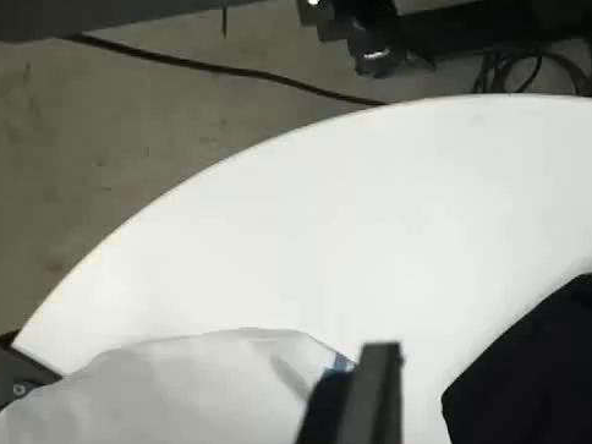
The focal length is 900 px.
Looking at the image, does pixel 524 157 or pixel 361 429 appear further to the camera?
pixel 524 157

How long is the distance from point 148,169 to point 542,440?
1045mm

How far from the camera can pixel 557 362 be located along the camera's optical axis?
538 mm

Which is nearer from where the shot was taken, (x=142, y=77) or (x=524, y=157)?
(x=524, y=157)

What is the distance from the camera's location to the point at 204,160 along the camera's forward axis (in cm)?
145.3

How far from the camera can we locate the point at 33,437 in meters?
0.55

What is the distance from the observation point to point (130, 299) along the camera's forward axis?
2.225 ft

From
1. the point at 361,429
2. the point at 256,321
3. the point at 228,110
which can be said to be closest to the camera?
the point at 361,429

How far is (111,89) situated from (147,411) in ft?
3.20

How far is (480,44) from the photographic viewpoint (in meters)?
1.18

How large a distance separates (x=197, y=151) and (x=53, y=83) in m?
0.26

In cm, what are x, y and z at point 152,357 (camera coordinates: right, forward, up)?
(-9.8, 65.6, -9.6)

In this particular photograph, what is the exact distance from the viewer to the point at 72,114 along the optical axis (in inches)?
60.25

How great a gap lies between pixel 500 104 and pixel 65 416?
1.084 feet

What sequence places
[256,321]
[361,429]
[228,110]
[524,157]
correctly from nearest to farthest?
[361,429]
[524,157]
[256,321]
[228,110]

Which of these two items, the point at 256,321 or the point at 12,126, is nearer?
the point at 256,321

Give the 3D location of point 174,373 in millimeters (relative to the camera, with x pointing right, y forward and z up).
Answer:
(-81, 644, -106)

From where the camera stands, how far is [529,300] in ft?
1.90

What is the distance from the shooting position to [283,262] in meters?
0.64

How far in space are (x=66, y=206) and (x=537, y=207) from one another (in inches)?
43.28

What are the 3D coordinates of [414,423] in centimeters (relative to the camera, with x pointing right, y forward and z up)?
(8.2, 62.3, -14.2)

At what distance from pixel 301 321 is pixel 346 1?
0.828ft

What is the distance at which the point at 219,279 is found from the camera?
2.153ft
